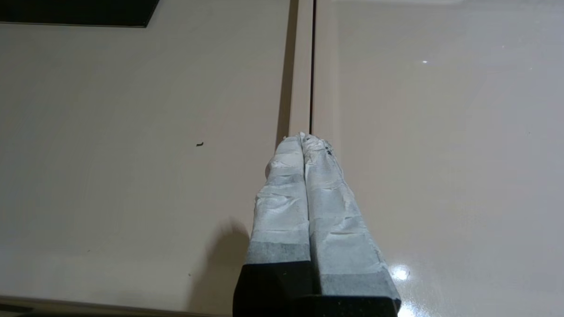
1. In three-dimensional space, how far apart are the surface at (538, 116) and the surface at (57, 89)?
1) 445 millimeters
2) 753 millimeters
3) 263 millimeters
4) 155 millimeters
1
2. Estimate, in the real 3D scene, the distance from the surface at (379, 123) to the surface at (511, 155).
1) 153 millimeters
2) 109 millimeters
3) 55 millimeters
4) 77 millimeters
2
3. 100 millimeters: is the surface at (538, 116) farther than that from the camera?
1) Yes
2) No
1
